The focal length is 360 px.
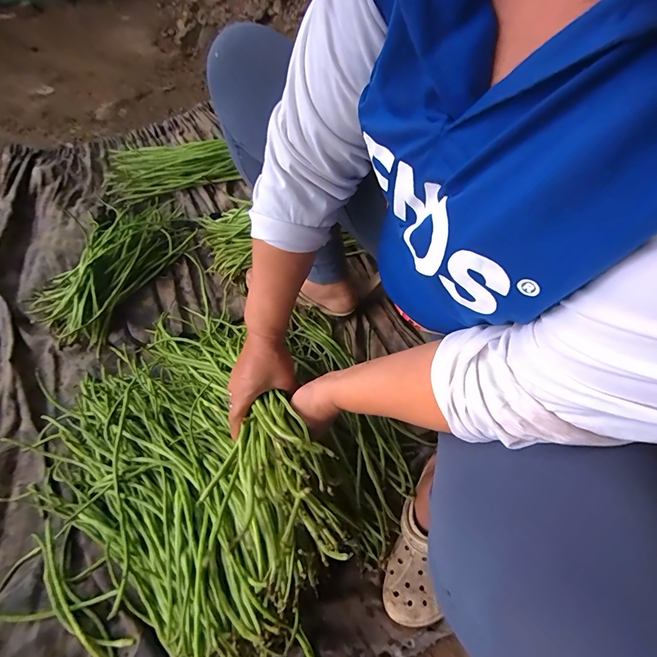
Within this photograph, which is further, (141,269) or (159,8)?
(159,8)

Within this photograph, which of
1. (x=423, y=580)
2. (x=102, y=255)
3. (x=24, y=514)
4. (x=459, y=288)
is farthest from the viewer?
(x=102, y=255)

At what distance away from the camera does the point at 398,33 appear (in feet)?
0.708

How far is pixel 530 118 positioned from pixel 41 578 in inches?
32.92

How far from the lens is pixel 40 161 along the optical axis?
3.349ft

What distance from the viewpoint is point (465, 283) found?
237 mm

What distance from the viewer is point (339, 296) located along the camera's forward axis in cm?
71.5

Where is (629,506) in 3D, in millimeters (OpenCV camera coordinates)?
(203, 120, 245)

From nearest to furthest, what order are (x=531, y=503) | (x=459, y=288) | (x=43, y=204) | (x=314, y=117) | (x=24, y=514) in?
1. (x=459, y=288)
2. (x=531, y=503)
3. (x=314, y=117)
4. (x=24, y=514)
5. (x=43, y=204)

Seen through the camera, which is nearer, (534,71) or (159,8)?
(534,71)

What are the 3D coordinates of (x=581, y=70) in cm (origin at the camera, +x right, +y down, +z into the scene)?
(10.0, -10.2, 14.3)

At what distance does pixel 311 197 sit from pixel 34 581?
713 millimetres

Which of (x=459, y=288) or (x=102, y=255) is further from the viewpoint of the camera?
(x=102, y=255)

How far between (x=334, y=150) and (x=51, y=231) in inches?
35.31

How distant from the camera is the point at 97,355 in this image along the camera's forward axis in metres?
0.741

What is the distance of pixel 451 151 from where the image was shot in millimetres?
217

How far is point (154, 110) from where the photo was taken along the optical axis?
1.220 m

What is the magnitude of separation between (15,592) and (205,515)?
320 mm

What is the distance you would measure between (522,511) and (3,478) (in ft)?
2.657

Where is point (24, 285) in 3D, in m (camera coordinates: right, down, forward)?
(-0.685, -0.097, 0.820)

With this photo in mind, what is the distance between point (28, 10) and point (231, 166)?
1358mm

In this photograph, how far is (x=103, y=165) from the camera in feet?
3.395

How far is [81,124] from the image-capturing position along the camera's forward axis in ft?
3.796
